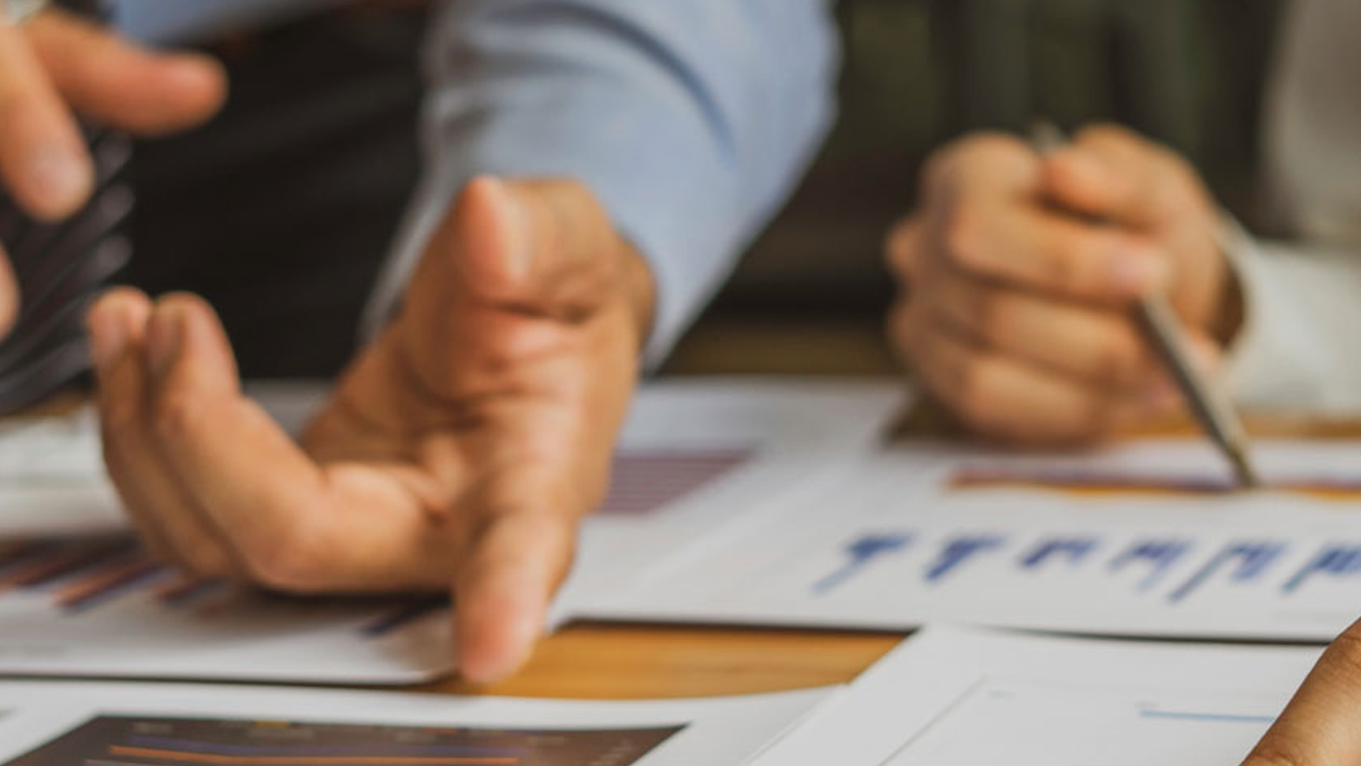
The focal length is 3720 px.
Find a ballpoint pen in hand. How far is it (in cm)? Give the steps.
Pixel: (1177, 353)
Edge pixels: (1036, 122), (1261, 486)
Span in the image = sqrt((1261 - 1036)^2 + (486 - 122)^2) = 428 px
Real span ≈ 9.4 cm
Depth = focal length * real span / span in the image = 3720 * 9.4 / 428 = 81.7 cm
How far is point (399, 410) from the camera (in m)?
0.76
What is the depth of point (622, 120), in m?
0.87
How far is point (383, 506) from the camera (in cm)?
70.8
